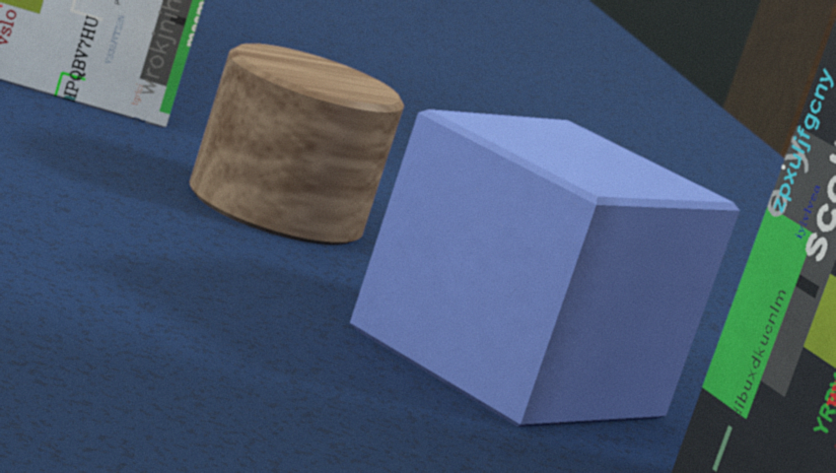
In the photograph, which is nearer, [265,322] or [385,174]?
[265,322]

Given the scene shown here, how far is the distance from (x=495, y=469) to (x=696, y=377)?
0.388 ft

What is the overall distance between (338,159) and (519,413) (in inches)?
4.04

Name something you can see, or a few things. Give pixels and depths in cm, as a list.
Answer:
- cube (542,268): 54.2 cm

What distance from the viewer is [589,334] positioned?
0.55m

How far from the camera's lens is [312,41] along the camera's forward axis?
860 millimetres

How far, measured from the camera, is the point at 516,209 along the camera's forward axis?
54.6cm

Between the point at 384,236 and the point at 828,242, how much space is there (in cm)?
10.8

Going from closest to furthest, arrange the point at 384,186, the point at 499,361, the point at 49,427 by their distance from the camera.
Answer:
the point at 49,427
the point at 499,361
the point at 384,186

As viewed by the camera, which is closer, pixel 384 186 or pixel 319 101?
pixel 319 101

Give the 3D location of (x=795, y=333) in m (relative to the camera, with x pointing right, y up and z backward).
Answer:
(0.070, -0.018, -0.503)

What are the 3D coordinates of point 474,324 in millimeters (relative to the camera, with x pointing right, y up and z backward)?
(11, -18, -553)

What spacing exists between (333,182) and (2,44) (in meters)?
0.11

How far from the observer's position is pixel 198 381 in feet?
1.68

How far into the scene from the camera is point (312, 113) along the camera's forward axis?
61.9cm

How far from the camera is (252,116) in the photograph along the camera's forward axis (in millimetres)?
623

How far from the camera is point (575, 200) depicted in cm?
53.7

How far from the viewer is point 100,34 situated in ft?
2.24
